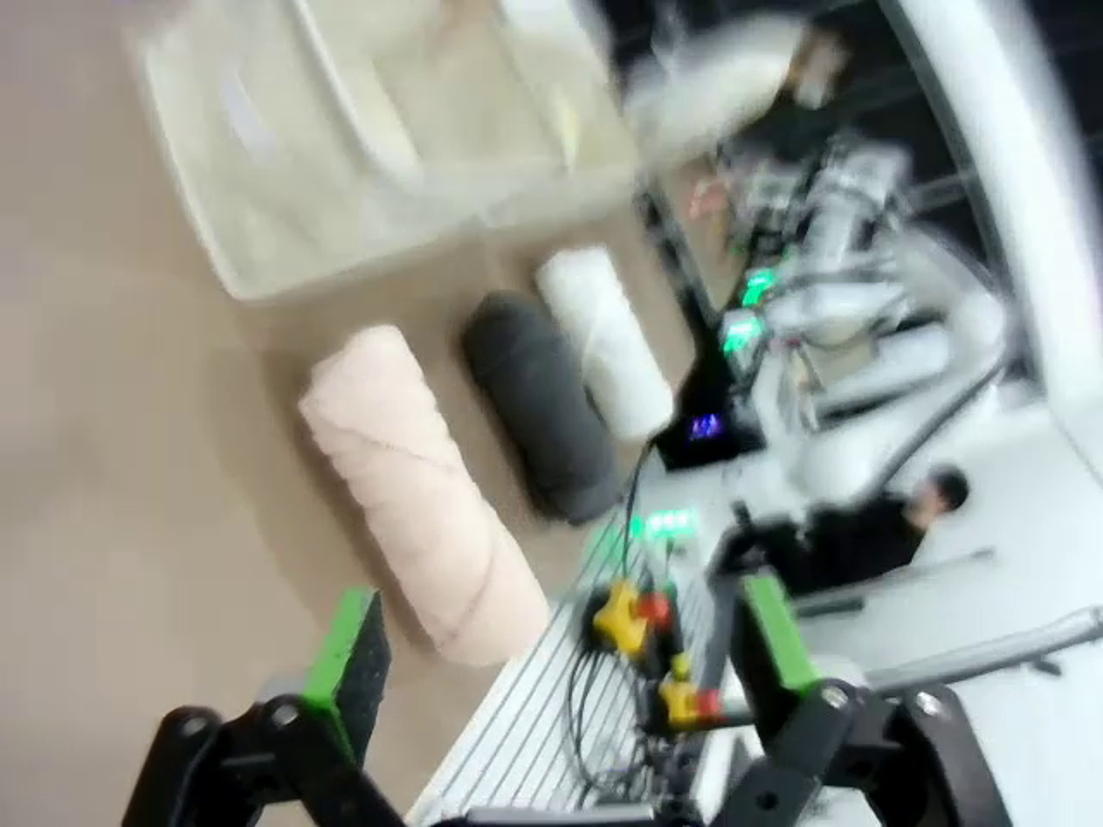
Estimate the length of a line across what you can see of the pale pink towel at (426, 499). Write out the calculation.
Physical size ~ 6.7 cm
Opposite edges: (371, 530), (469, 476)
Size in pixels = sqrt((469 - 371)**2 + (530 - 476)**2) = 112 px
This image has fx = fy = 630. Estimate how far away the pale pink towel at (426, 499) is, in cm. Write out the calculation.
Distance from the camera = focal length * physical size / size in pixels = 630 * 6.7 / 112 = 37.7 cm
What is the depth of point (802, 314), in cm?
199.0
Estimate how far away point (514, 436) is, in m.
0.53
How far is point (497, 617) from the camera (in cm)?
35.7
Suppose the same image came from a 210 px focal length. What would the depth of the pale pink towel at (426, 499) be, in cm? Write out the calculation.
Distance from the camera = focal length * physical size / size in pixels = 210 * 6.7 / 112 = 12.6 cm
